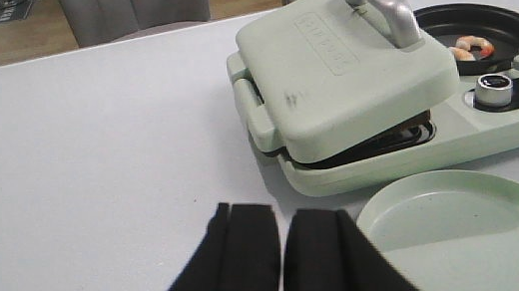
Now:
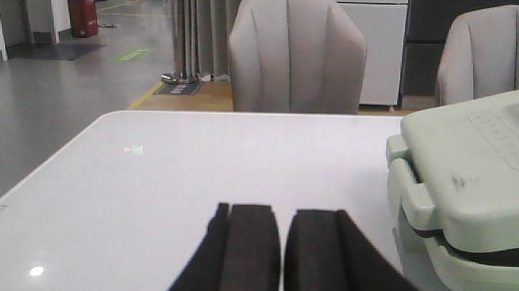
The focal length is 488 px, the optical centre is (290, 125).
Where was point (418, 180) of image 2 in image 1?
[260, 100]
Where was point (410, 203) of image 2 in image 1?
[254, 129]
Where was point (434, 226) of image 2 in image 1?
[278, 145]
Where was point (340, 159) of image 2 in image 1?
[192, 81]
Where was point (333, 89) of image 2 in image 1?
out of view
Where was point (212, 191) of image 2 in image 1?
[63, 155]
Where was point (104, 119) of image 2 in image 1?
out of view
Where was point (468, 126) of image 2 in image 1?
[295, 32]
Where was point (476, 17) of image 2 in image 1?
out of view
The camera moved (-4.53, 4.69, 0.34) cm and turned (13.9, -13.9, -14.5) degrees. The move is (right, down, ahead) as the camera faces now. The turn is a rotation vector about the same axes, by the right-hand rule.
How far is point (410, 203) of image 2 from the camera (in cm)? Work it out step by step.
Same point in image 1: (254, 129)
Lens distortion: small
Corrected for the turn = (254, 129) rotated by (-13.9, 13.9, 14.5) degrees = (358, 256)
Parallax in y = 256 − 203 = 53 px
Pixels from centre = 256 − 125 = 131 px
Depth = (focal length × move down − pixels from centre × move ahead) / parallax = (488 × 4.69 − 131 × 0.34) / 53 = (2288.72 − 44.54) / 53 = 2244.18 / 53 = 42.3 cm
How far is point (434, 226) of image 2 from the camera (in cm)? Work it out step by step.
Same point in image 1: (278, 145)
Lens distortion: small
Corrected for the turn = (278, 145) rotated by (-13.9, 13.9, 14.5) degrees = (379, 280)
Parallax in x = 379 − 434 = -55 px
Pixels from centre = 379 − 290 = 89 px
Depth = (focal length × move right − pixels from centre × move ahead) / parallax = (488 × (-4.53) − 89 × 0.34) / (-55) = (-2210.64 − 30.26) / (-55) = -2240.9 / (-55) = 40.7 cm
